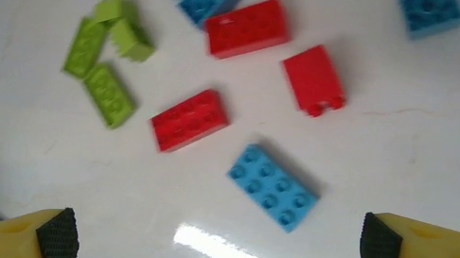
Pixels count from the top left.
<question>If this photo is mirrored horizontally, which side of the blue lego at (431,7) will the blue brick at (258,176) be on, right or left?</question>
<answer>right</answer>
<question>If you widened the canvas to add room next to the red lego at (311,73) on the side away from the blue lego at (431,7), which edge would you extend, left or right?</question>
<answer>left</answer>
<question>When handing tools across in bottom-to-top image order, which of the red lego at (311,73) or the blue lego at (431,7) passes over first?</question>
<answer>the red lego</answer>
